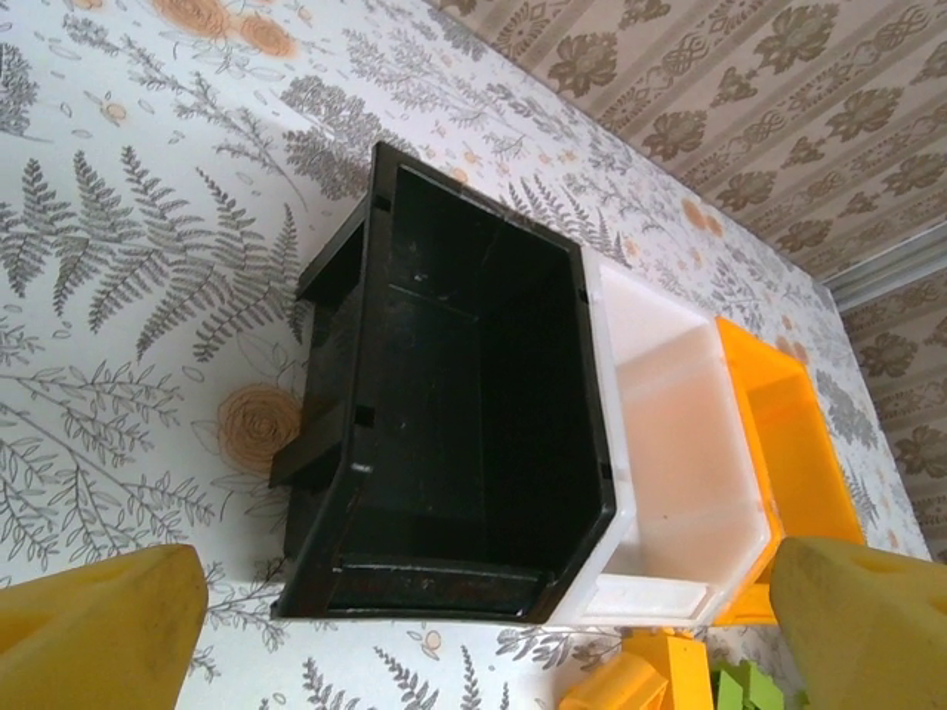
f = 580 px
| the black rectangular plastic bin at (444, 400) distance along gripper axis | 19.3 cm |
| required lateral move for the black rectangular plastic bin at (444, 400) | left |
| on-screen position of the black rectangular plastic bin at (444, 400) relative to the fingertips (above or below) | above |
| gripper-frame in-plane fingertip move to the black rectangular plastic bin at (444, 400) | 2.0 cm to the left, 8.1 cm down |
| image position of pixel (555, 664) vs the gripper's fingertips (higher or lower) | lower |
